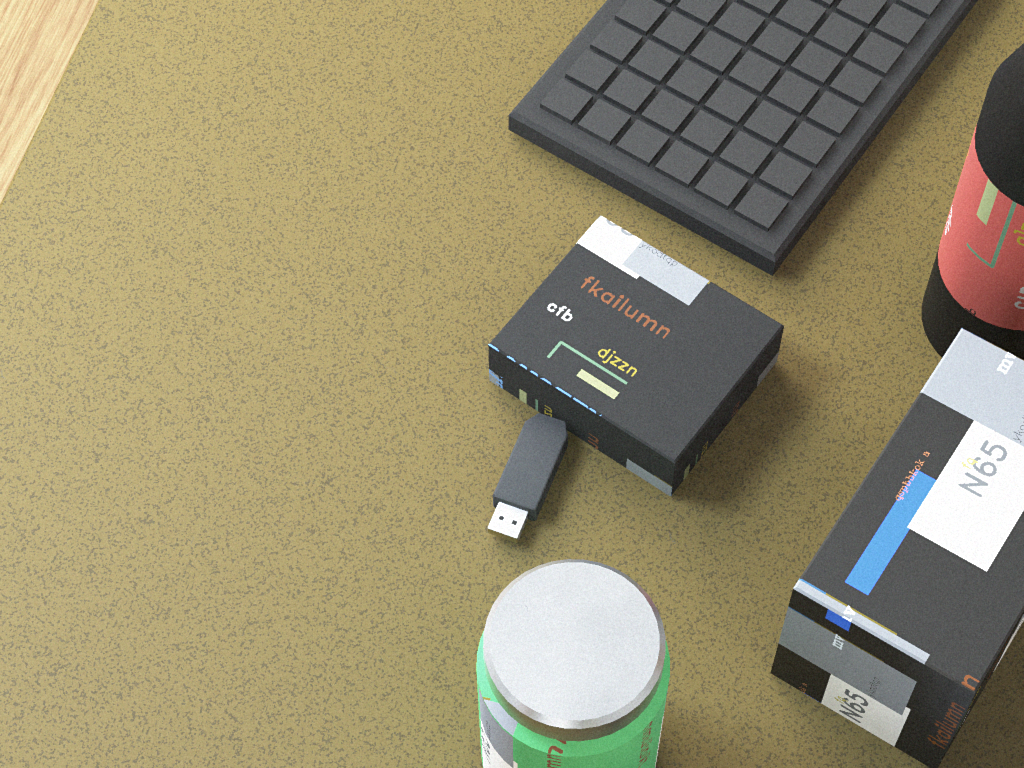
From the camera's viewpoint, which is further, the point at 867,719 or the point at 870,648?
the point at 867,719

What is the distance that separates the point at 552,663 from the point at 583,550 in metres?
0.140

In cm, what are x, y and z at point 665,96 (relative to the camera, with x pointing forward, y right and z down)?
(86.9, 6.4, -12.0)

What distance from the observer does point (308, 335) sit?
83.2 centimetres

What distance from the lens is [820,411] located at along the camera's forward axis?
0.813 meters

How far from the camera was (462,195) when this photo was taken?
2.838 feet

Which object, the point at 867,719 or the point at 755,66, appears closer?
the point at 867,719

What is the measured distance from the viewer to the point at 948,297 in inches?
31.33

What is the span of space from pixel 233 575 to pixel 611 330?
0.560 ft

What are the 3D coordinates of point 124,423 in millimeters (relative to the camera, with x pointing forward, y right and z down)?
(812, -151, 15)

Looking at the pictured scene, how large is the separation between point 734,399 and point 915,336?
0.284 feet

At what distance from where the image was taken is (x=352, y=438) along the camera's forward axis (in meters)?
0.808

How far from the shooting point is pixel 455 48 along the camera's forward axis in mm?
904

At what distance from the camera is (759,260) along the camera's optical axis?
0.839m

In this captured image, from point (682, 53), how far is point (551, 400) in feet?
0.586

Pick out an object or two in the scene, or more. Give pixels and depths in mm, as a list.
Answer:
- box [635, 354]: 793 mm
- plug [528, 475]: 788 mm

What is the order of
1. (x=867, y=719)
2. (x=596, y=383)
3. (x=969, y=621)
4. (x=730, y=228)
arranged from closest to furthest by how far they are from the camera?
1. (x=969, y=621)
2. (x=867, y=719)
3. (x=596, y=383)
4. (x=730, y=228)

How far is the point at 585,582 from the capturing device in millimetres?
660
